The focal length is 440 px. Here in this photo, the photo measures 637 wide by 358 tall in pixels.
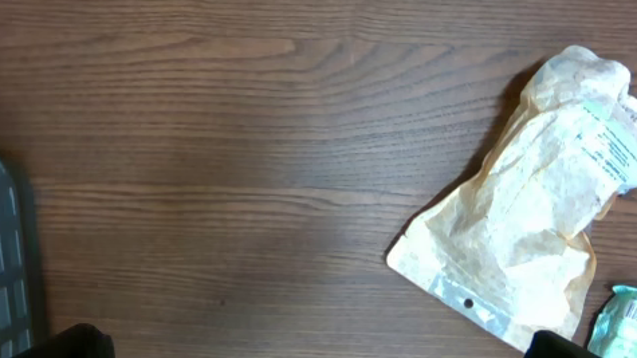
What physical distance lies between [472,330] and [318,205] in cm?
16.9

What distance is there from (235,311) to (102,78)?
222 millimetres

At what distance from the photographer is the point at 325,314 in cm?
36.2

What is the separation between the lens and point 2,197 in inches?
11.73

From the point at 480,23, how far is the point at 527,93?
0.255 feet

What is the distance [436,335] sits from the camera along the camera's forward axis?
1.196ft

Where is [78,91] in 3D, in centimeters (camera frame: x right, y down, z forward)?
(-19.8, -7.2, 35.7)

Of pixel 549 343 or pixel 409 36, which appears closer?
pixel 549 343

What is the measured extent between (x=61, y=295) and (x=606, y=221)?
465 mm

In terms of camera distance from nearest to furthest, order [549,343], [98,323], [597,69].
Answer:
[549,343] < [597,69] < [98,323]

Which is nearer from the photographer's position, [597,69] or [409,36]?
[597,69]

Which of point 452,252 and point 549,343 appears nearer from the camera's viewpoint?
point 549,343

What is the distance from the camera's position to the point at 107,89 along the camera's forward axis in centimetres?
35.8

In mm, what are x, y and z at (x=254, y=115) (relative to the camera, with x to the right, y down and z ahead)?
(-53, -52, 362)

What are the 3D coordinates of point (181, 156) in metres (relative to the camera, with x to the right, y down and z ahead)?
(-0.113, -0.019, 0.359)

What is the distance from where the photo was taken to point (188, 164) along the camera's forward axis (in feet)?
1.179

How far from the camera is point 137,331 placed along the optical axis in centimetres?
35.6

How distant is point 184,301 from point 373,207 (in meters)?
0.176

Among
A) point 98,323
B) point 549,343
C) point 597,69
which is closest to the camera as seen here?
point 549,343

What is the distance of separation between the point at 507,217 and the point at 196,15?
11.62 inches

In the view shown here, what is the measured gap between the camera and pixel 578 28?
1.218ft

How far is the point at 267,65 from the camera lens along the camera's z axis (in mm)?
363

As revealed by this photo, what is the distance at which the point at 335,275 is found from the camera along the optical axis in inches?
14.27
